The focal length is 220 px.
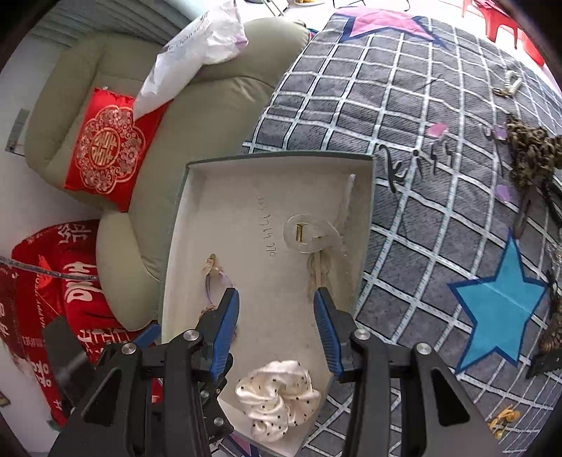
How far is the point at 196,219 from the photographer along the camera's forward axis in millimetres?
251

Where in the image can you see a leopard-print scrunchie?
(530, 154)

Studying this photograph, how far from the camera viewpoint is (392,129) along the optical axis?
160mm

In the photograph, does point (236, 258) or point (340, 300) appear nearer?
point (340, 300)

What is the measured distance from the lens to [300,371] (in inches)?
5.49

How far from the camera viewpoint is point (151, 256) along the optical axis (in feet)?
1.52

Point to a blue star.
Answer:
(498,302)

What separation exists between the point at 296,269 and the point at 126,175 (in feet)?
2.17

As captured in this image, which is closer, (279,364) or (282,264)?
(279,364)

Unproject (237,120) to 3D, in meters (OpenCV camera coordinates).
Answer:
(-0.076, -0.244, 0.389)

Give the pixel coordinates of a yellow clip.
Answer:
(502, 418)

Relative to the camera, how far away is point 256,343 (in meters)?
0.20

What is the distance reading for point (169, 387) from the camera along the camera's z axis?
0.160ft

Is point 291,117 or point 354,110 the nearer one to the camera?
point 354,110

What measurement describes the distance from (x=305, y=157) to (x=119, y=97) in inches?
31.18

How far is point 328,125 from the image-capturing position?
0.612 ft

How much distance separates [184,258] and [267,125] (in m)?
0.19

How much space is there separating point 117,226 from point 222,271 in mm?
587

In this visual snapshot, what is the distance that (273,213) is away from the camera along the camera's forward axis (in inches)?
7.98

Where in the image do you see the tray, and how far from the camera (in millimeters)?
(281, 158), 179 millimeters

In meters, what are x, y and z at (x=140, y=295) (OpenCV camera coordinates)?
(-0.346, 0.141, 0.464)
